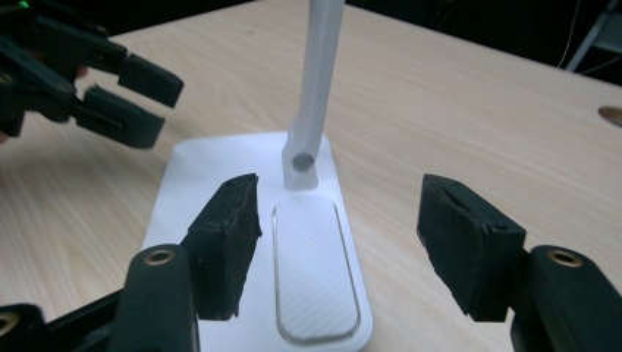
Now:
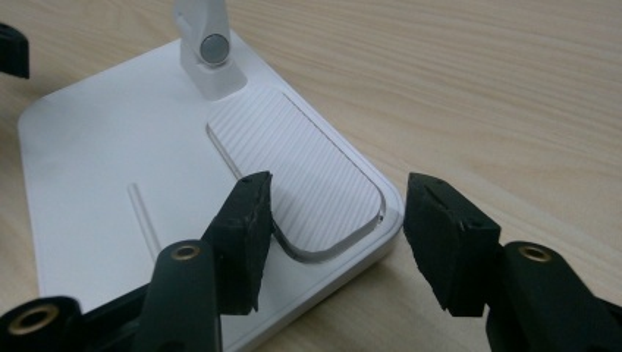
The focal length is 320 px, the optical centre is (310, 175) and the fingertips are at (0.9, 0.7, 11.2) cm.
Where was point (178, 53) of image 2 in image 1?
[282, 145]
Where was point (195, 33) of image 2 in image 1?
[296, 146]
